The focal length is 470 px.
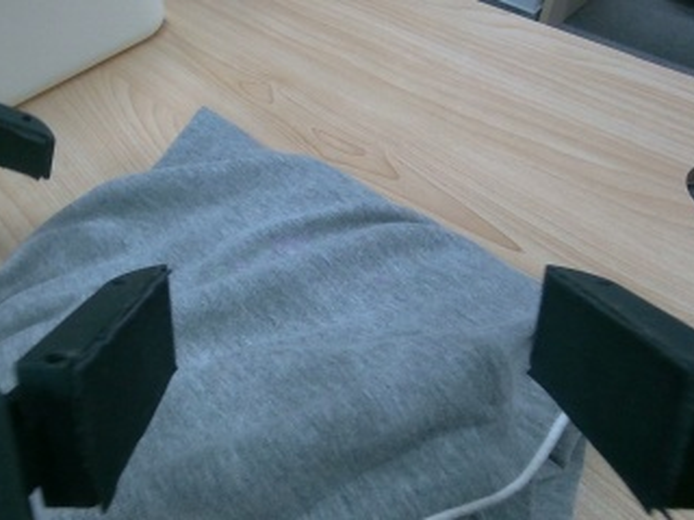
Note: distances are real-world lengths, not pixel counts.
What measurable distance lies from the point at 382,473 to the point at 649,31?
1.734 m

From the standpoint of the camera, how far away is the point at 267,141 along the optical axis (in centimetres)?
26.9

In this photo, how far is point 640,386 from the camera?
0.073 metres

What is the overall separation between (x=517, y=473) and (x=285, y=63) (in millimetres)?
282

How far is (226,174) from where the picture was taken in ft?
0.664

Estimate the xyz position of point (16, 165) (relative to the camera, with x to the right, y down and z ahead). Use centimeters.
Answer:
(-12.7, -3.6, 17.1)

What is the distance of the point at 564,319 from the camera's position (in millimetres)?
89

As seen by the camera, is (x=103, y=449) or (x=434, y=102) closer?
(x=103, y=449)

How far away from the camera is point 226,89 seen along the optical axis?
0.979ft

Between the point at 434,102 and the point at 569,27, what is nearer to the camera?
the point at 434,102

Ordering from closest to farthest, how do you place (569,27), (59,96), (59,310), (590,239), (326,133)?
1. (59,310)
2. (590,239)
3. (326,133)
4. (59,96)
5. (569,27)

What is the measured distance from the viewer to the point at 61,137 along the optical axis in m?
0.272

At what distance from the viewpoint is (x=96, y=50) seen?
0.304 m

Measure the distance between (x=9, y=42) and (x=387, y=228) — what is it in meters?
0.255

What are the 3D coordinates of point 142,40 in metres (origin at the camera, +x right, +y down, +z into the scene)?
(-0.149, -0.160, 0.330)

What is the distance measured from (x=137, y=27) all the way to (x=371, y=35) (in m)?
0.165

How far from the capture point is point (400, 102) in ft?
0.951
